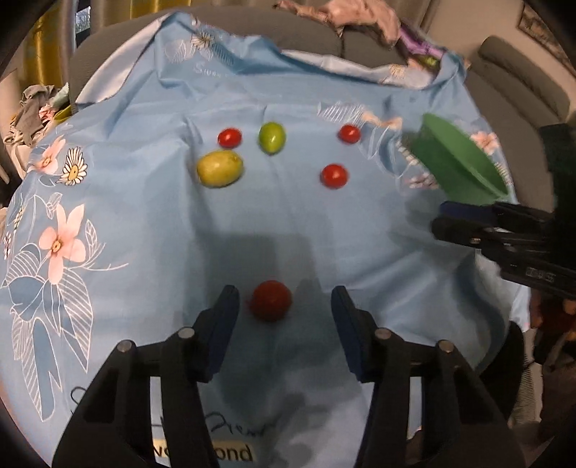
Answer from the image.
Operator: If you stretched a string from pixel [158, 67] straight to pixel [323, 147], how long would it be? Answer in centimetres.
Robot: 39.1 centimetres
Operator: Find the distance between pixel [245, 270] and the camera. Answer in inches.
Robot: 6.4 inches
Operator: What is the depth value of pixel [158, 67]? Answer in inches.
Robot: 11.6 inches
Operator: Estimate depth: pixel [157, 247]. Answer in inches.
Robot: 6.2 inches
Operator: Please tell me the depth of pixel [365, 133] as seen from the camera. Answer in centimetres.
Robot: 29.8 centimetres
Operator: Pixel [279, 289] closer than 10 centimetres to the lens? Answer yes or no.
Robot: no
